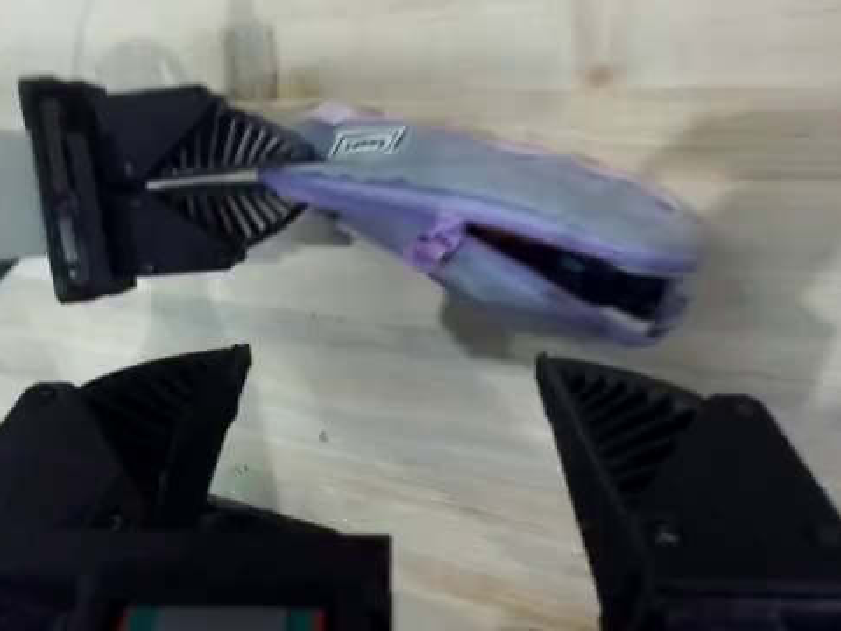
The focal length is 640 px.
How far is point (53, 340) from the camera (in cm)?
53.6
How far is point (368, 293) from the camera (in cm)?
40.2
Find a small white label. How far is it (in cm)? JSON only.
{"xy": [361, 141], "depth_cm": 31.5}
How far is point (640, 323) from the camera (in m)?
0.267
